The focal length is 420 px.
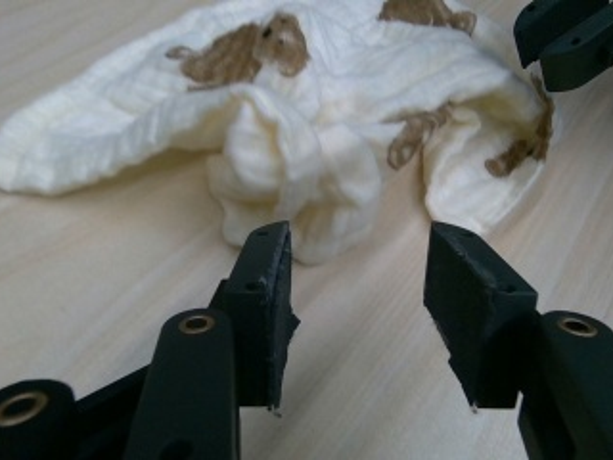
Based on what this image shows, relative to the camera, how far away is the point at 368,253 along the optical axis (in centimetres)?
16.9

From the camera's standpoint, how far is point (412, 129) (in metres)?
0.163

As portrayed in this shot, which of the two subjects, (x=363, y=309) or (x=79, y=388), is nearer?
(x=79, y=388)

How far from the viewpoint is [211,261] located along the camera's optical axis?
0.161 meters

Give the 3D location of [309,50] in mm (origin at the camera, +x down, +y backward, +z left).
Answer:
(-83, -192, -2)

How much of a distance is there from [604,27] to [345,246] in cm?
12.3

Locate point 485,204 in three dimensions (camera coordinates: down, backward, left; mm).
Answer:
(-12, -189, -83)

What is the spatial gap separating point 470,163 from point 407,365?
10.7 cm

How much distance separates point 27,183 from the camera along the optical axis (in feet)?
0.557

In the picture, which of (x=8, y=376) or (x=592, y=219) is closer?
(x=8, y=376)

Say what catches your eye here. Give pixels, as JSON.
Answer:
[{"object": "cloth", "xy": [301, 106]}]

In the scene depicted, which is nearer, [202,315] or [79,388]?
[202,315]

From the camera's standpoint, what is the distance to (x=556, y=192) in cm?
19.7

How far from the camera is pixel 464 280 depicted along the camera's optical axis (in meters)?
0.081

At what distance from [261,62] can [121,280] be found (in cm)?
10.3

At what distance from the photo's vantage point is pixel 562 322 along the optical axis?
2.60 inches

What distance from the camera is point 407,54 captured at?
0.192 metres

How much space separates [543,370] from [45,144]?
198 mm
